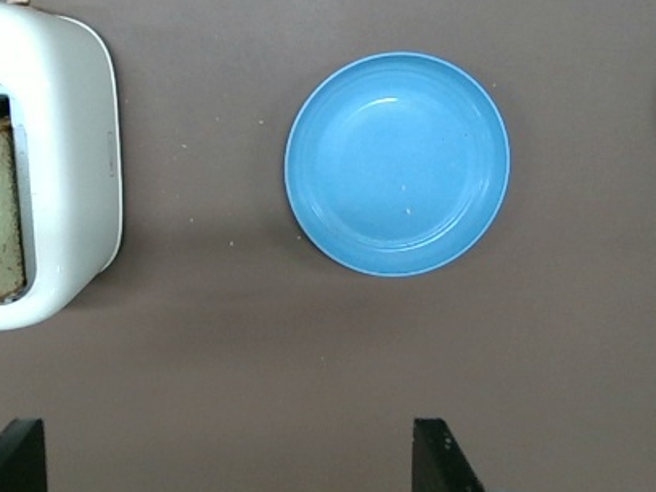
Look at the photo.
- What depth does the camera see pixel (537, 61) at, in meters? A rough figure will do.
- Around 0.56 meters.
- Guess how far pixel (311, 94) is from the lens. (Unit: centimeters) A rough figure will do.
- The depth is 55 centimeters.
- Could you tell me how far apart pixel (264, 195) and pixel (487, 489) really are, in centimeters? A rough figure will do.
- 38 centimeters
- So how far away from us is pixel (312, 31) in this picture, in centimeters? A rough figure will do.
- It's roughly 54 centimeters from the lens.
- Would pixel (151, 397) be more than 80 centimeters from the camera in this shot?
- No
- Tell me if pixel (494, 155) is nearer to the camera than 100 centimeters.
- Yes
